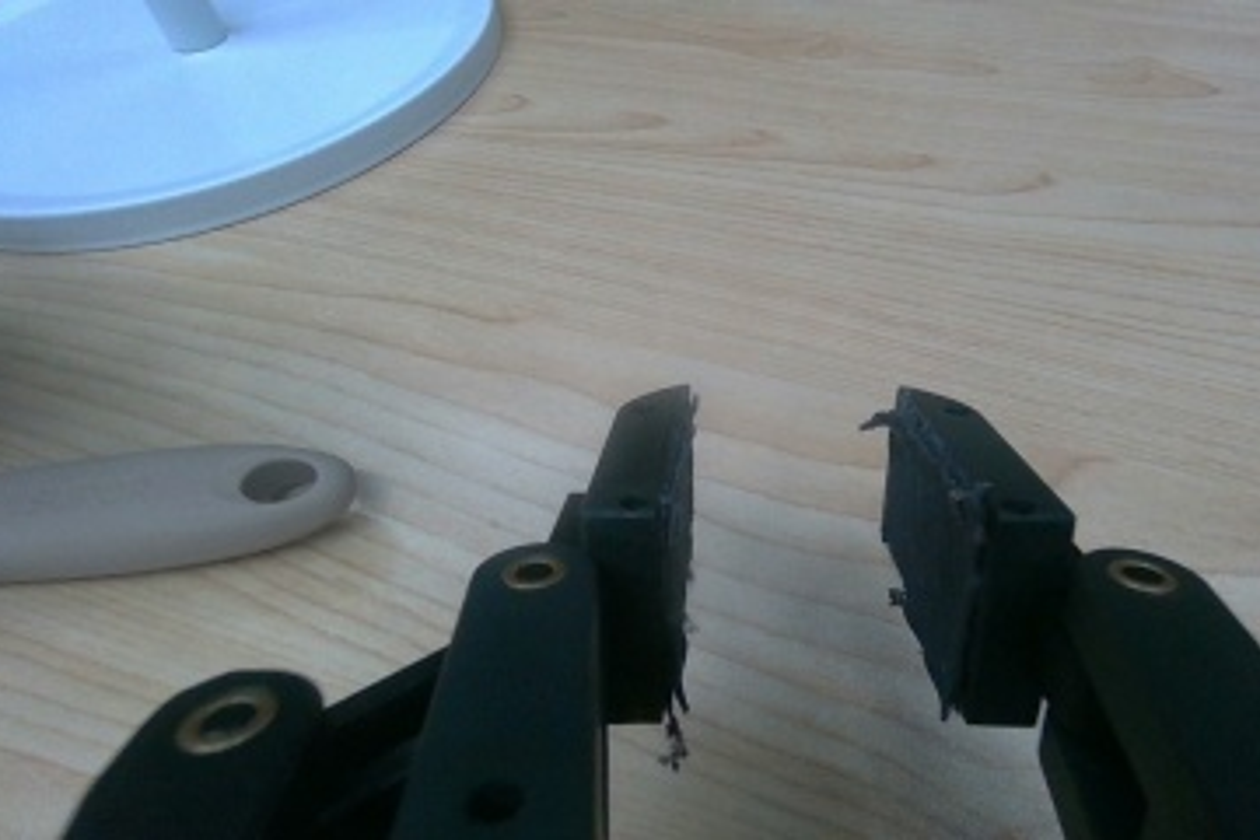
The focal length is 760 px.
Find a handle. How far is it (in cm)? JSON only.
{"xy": [162, 509], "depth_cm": 14.2}
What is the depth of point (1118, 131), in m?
0.23
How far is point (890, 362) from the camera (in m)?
0.17
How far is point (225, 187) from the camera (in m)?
0.21
